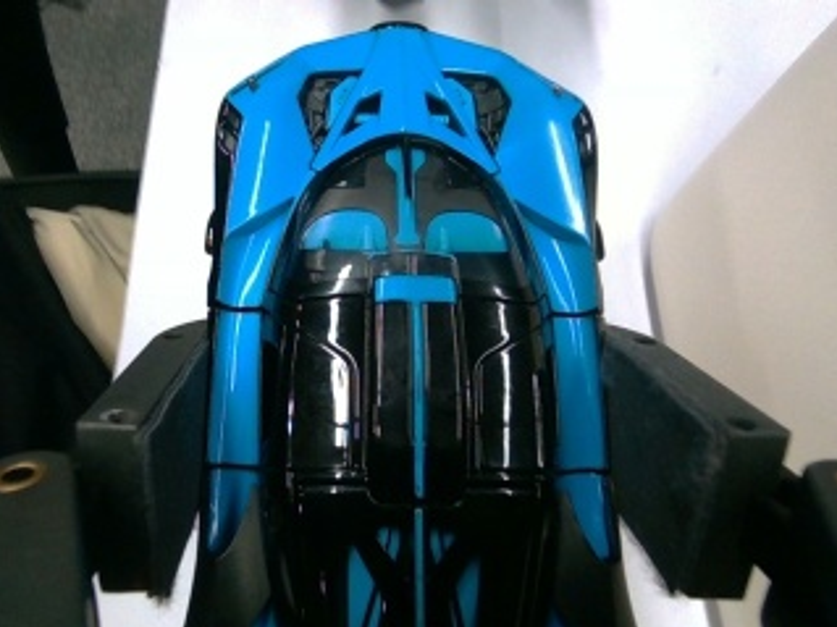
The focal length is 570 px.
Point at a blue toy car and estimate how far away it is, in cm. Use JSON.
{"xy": [408, 426], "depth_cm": 7.6}
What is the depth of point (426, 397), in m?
0.08
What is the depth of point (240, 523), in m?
0.08
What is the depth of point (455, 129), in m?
0.09
